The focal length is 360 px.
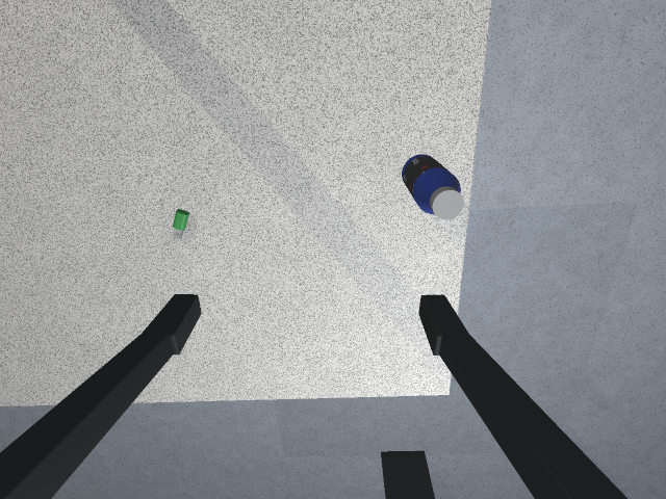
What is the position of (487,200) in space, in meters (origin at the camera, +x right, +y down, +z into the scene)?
(0.554, -0.177, 1.279)

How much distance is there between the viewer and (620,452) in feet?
6.023

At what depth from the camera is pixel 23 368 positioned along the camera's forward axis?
62.6 centimetres

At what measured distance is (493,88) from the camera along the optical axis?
3.691ft

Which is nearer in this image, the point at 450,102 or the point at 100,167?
the point at 450,102

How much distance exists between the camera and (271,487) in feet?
6.624

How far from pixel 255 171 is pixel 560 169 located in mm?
1178

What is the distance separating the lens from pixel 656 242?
4.383 feet

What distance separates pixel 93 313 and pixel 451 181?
57.2 cm

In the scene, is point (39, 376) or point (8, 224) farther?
point (39, 376)

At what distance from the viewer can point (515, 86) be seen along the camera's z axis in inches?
44.14

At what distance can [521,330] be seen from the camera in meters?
1.519

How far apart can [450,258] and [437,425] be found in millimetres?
1571

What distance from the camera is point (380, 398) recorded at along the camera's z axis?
1708 mm

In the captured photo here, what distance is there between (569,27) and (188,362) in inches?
52.85

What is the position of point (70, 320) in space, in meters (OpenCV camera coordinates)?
(-0.426, 0.116, 0.579)

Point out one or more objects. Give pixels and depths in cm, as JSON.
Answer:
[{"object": "bottle", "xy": [433, 186], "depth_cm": 35.9}, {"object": "plug", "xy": [180, 222], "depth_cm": 48.8}]

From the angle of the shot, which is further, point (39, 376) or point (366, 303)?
point (39, 376)
